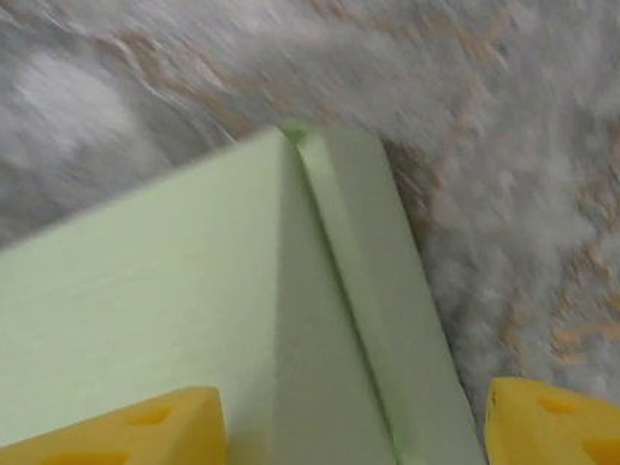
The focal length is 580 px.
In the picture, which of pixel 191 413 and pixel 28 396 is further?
pixel 28 396

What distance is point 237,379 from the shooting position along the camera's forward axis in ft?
0.345

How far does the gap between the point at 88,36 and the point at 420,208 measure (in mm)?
133

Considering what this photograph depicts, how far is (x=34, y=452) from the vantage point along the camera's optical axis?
7.4 cm

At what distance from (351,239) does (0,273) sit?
11.5cm

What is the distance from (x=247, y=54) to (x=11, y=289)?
0.096 metres

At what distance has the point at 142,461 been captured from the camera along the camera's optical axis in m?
0.071

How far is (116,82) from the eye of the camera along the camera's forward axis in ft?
0.651

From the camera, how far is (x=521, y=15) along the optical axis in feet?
0.436

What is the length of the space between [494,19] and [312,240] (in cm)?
7.1

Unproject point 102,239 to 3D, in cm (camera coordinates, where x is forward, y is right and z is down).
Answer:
(15.2, -5.3, 0.1)

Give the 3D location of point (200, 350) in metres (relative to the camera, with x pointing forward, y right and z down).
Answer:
(0.114, -0.021, 0.022)

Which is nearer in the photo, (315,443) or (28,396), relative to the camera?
(315,443)

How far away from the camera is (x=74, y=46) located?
205 mm

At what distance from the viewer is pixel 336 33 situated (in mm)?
157

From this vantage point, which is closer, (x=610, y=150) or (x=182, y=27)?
(x=610, y=150)

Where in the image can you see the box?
(125, 293)

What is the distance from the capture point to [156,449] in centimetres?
7.3
